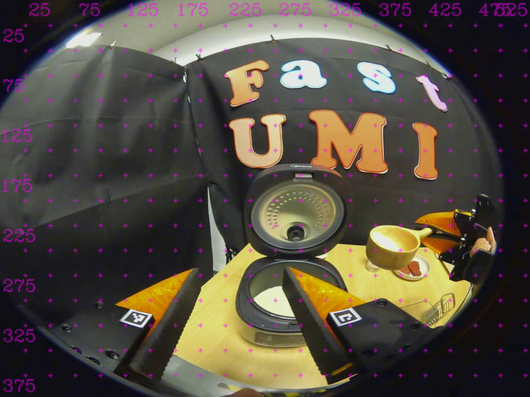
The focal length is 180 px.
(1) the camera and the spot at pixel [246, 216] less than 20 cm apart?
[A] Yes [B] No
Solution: B
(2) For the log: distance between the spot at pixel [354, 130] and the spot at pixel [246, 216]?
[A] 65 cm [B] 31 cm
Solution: A
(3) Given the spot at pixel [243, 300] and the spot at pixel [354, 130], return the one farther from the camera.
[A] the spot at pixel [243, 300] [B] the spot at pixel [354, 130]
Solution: B
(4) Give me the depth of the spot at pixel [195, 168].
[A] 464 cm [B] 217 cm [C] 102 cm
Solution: C
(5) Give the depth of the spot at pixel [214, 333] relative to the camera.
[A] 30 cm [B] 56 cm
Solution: A
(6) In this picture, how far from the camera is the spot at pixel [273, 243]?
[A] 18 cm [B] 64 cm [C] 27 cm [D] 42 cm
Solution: D
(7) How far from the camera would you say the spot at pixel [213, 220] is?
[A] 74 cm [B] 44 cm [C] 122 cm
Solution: C
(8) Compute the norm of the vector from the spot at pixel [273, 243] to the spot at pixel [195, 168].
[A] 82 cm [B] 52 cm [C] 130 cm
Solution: A
